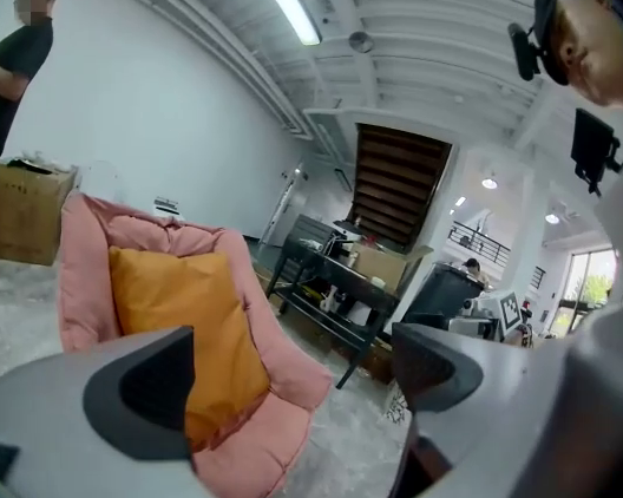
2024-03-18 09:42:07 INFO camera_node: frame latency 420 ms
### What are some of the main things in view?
Chair, cushion, cardboard boxes, dark table, stairs, people

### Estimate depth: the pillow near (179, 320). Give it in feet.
1 foot.

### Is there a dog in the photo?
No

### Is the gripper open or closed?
Open

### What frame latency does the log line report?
420 ms

